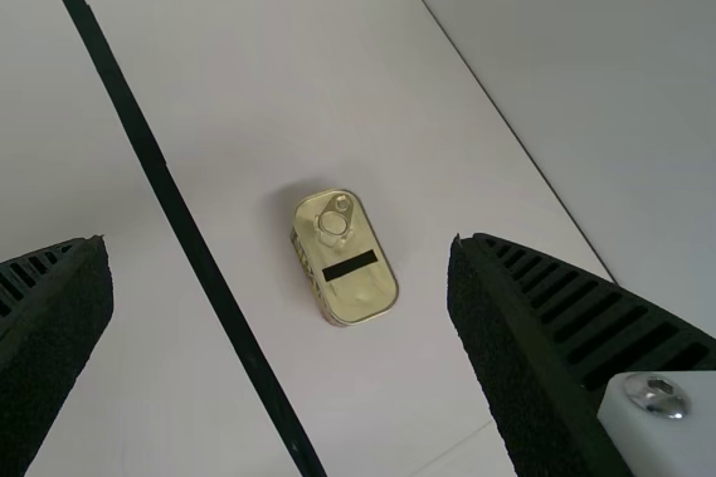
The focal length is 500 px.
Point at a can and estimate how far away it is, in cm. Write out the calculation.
Location: (352, 281)
Edges: (315, 194), (368, 319)
Span in pixels = √((368 - 315)² + (319 - 194)²) = 136 px
Actual span ≈ 10.1 cm
Distance from the camera = focal length × actual span / span in pixels = 500 × 10.1 / 136 = 37.1 cm
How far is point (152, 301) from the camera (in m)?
0.387
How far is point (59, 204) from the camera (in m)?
0.401
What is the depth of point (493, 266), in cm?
9.9
